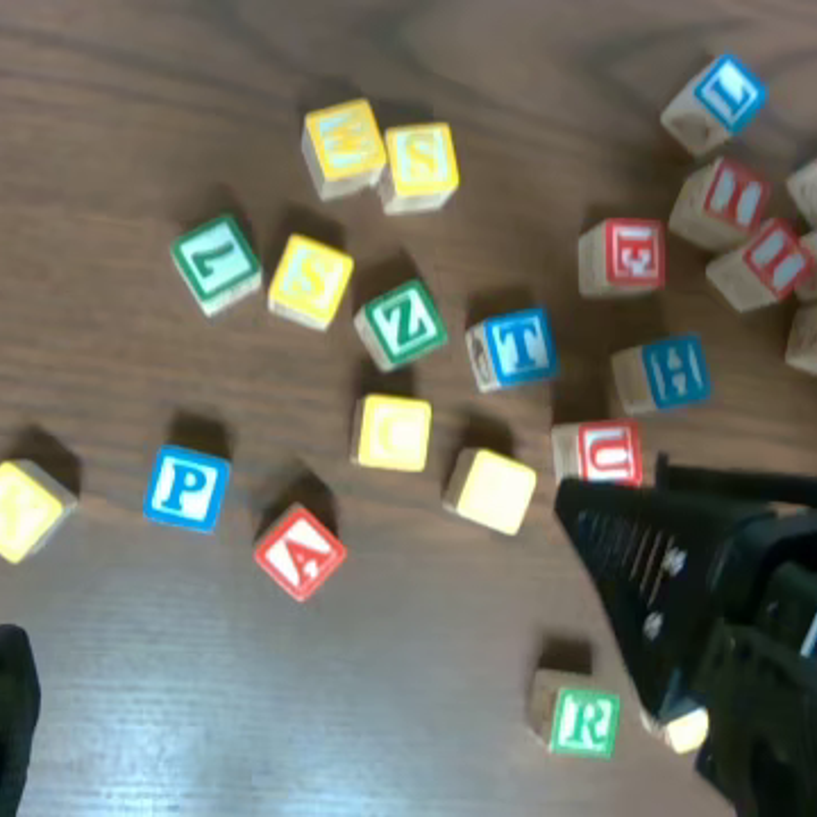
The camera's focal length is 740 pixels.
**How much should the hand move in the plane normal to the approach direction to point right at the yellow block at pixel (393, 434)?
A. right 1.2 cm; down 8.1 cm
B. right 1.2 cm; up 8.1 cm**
A.

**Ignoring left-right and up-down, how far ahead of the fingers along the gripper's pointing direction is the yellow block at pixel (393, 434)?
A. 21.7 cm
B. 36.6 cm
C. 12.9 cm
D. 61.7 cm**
A.

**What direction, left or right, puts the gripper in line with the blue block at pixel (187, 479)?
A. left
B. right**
A.

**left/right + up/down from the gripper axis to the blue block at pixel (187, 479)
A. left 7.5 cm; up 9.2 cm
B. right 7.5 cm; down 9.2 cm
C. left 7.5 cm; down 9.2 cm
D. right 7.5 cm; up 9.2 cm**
C.

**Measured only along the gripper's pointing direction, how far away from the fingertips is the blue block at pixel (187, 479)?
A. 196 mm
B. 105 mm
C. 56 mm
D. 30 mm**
A.

